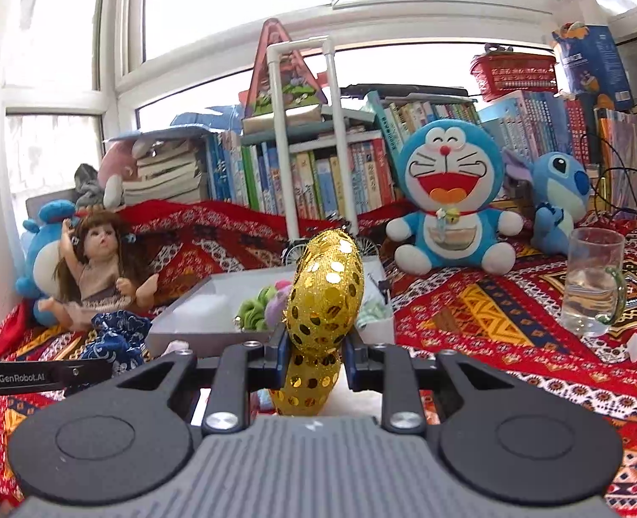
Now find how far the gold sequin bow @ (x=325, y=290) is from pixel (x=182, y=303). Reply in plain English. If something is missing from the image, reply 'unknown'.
distance from pixel (x=182, y=303) to the gold sequin bow @ (x=325, y=290) is roughly 392 millimetres
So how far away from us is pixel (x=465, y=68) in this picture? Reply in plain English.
Pixel (x=465, y=68) is at a depth of 630 millimetres.
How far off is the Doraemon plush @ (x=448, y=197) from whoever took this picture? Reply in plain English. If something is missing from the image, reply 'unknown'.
From where the picture was taken, the Doraemon plush @ (x=448, y=197) is about 429 millimetres away.
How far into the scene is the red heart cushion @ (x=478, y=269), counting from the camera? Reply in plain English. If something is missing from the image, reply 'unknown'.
unknown
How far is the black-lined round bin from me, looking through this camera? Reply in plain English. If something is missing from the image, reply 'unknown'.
unknown
